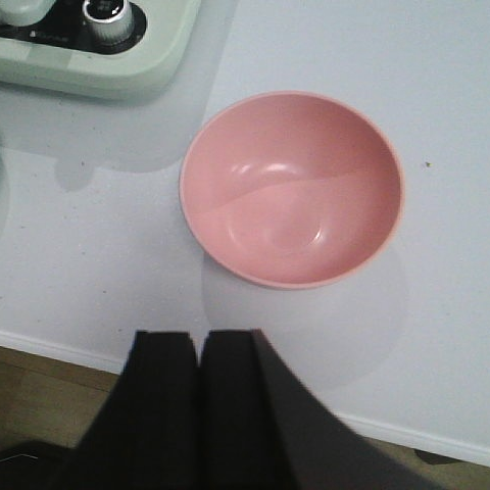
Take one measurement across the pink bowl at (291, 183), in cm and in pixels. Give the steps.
Real span ≈ 13.6 cm
Opposite edges: (180, 190), (402, 190)
Span in pixels = 402 - 180 = 222 px
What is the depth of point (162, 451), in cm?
7.2
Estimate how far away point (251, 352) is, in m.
0.102
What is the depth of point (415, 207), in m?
0.356
